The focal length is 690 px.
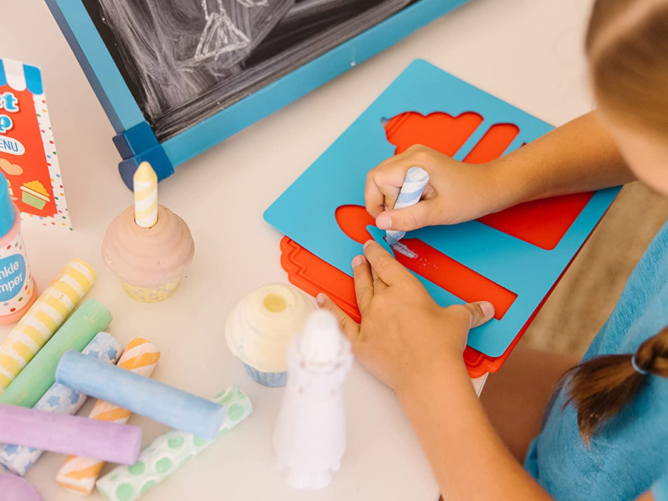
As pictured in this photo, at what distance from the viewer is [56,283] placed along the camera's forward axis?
1.96 feet

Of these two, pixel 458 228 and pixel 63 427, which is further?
pixel 458 228

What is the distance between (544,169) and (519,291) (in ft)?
0.46

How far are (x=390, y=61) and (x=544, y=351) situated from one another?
0.41 m

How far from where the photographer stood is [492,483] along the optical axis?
21.2 inches

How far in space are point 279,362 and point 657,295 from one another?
0.37m

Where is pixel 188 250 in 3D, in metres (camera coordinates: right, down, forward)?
(-0.12, 0.00, 0.59)

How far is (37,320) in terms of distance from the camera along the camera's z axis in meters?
0.57

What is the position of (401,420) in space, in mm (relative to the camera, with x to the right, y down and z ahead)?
(58, 144, 583)

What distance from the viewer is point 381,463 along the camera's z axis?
1.84ft

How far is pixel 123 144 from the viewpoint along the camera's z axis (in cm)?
66

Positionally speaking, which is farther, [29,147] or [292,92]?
[292,92]

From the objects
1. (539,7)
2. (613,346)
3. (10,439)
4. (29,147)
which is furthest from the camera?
(539,7)

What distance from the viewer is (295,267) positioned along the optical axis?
659mm

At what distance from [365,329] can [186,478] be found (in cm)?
19

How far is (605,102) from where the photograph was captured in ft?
1.54

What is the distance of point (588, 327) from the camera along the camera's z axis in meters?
1.30

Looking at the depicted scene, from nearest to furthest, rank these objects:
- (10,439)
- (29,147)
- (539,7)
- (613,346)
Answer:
(10,439)
(29,147)
(613,346)
(539,7)

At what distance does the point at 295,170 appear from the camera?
729mm

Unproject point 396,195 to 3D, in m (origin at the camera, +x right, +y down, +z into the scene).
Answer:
(0.06, -0.05, 0.66)

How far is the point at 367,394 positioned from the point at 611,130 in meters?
0.29

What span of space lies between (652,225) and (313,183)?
0.99m
